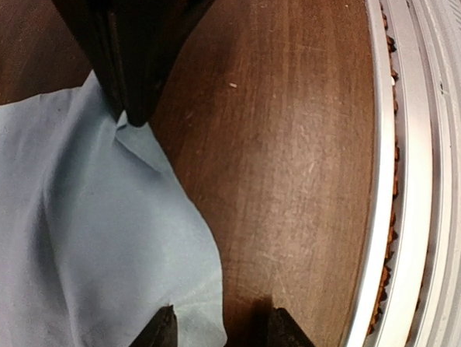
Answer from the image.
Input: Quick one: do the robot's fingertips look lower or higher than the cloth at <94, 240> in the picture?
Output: The robot's fingertips are lower in the picture.
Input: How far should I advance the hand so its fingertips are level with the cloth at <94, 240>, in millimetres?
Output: Around 17 millimetres forward.
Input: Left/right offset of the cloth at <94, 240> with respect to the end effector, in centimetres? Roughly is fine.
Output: 5 centimetres left or so.
